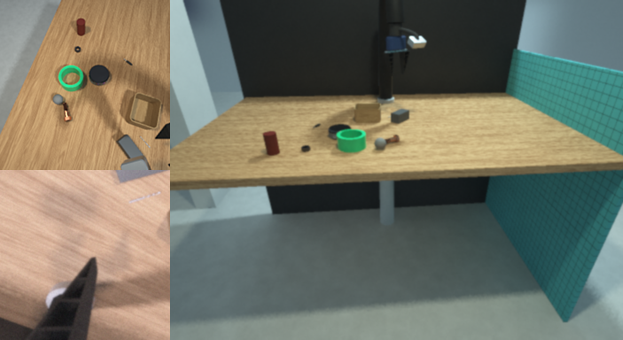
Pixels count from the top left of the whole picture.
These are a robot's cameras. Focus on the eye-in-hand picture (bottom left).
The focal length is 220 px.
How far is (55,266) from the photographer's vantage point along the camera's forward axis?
0.445m

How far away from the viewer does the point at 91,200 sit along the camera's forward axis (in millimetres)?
340

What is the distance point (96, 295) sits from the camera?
18.67 inches

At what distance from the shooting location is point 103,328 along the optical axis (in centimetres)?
54.2

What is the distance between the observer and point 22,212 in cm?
38.2
